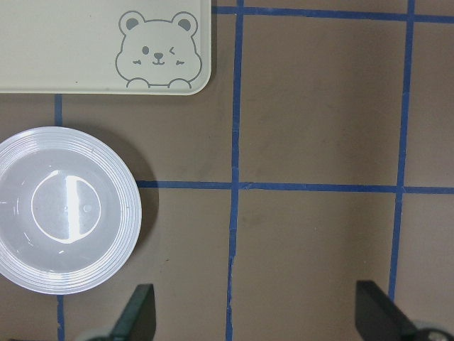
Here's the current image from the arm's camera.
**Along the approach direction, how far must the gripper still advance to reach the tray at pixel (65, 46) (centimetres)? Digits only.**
30.2

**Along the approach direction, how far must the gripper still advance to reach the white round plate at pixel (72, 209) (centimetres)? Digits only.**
29.8

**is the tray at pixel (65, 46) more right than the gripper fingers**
no

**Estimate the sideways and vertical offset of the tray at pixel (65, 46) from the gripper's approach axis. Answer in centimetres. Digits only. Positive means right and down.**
-23.1, -19.1

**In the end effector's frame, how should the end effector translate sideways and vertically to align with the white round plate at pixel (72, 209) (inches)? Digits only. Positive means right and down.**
-9.1, 1.2

